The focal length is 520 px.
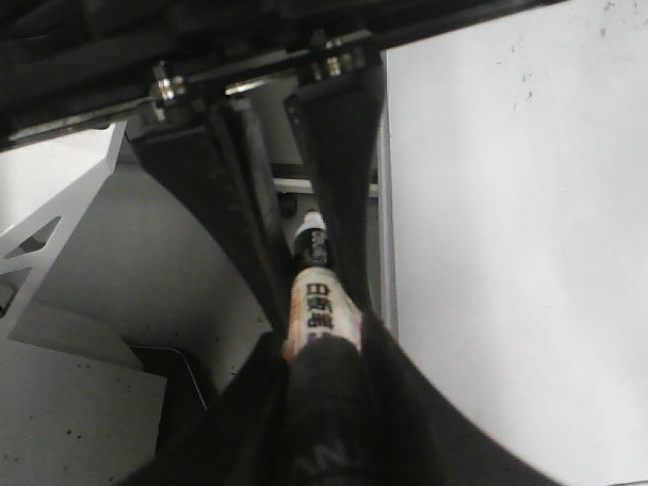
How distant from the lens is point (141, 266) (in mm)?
1158

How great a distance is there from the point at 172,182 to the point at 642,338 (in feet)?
0.883

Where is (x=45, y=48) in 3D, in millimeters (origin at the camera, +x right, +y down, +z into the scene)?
(-61, -43, 114)

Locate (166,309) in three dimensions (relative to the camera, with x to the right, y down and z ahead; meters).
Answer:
(-0.334, 0.141, 1.119)

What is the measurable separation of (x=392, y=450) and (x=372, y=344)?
33mm

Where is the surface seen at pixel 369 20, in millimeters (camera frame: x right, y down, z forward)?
(11, -55, 128)

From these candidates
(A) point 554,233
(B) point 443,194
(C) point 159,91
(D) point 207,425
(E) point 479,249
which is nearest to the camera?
(D) point 207,425

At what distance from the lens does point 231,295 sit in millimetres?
1150

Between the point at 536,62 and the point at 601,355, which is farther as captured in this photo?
the point at 536,62

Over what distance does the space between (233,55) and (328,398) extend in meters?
0.077

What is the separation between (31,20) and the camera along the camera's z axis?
0.361 feet

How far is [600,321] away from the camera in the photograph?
0.309 meters

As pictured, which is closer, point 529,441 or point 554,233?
point 529,441

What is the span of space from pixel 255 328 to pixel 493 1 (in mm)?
1035

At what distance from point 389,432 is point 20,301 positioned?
20.17 inches

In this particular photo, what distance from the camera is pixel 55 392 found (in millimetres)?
595

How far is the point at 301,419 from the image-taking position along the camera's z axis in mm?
83

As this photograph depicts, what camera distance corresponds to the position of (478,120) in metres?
0.438

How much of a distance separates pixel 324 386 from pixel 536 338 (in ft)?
0.939

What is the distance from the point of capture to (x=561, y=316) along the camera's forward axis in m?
0.330

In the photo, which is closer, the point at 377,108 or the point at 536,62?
the point at 377,108

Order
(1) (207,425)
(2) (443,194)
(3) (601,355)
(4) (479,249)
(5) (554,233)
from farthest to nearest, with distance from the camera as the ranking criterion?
1. (2) (443,194)
2. (4) (479,249)
3. (5) (554,233)
4. (3) (601,355)
5. (1) (207,425)

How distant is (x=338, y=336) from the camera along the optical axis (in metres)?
0.110
